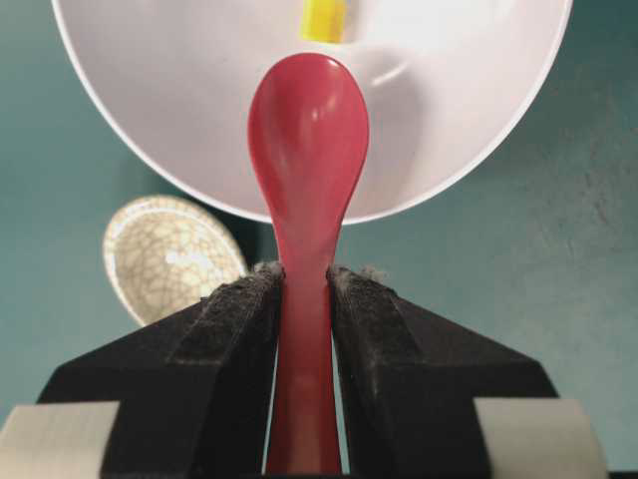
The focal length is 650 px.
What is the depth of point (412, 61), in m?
0.222
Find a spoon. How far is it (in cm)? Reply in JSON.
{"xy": [309, 131], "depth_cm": 18.1}
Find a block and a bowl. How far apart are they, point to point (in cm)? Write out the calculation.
Block: pixel (324, 18), depth ≈ 22.6 cm
Bowl: pixel (179, 101), depth ≈ 22.2 cm
Offset in the image plane ≈ 5.8 cm
Depth offset = 22.6 − 22.2 = 0.4 cm
Straight-line distance = √(offset in the image plane² + depth offset²) = √(5.8² + 0.4²) = 5.8 cm
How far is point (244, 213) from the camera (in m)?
0.214
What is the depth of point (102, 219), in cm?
30.7
